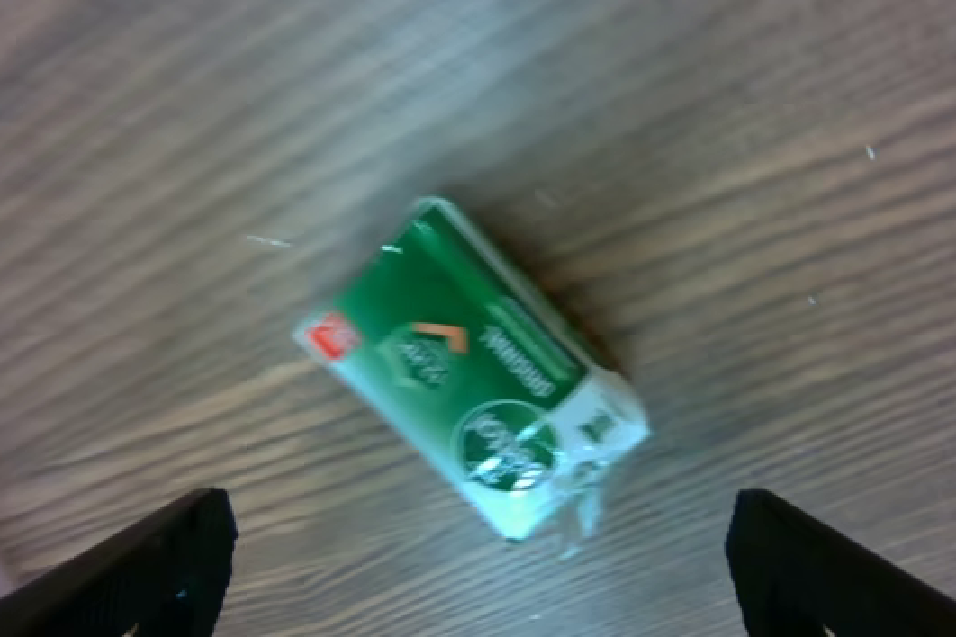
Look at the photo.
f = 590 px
Query: How far must the jaws travel forward to reach the level of the green packet located at 450,346?
Result: 2.5 in
Query: Sideways move to line up with the green packet located at 450,346, please.
Result: left by 0.2 in
